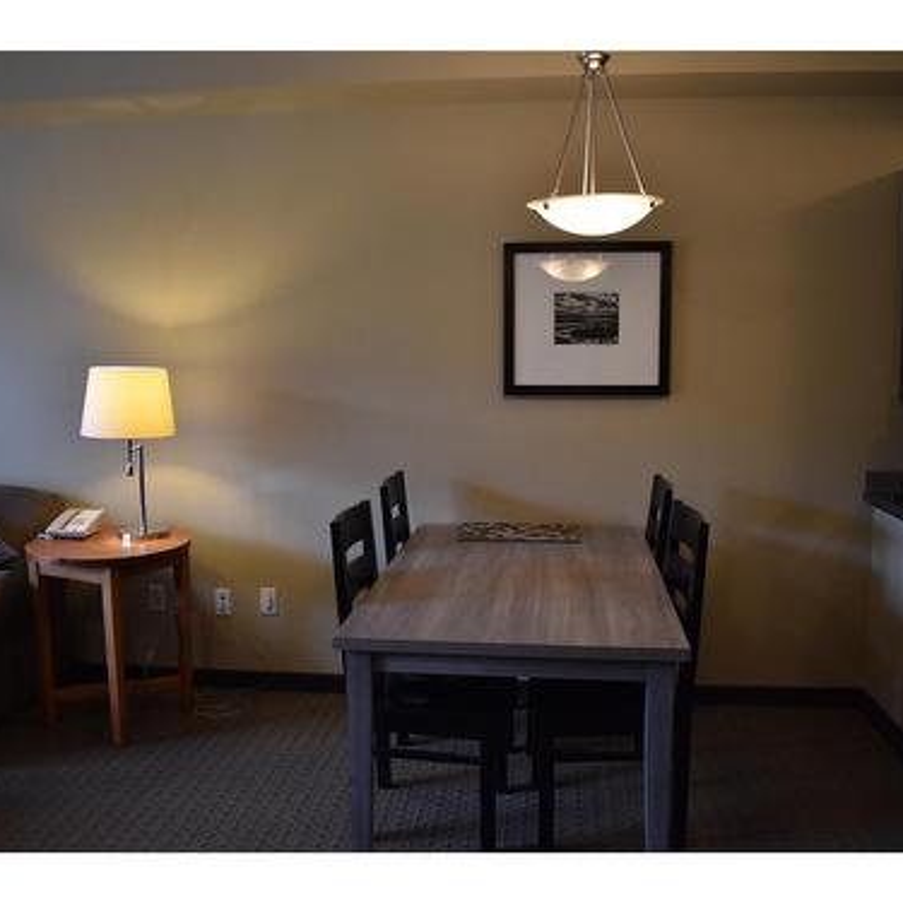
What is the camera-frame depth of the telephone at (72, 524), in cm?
302.4
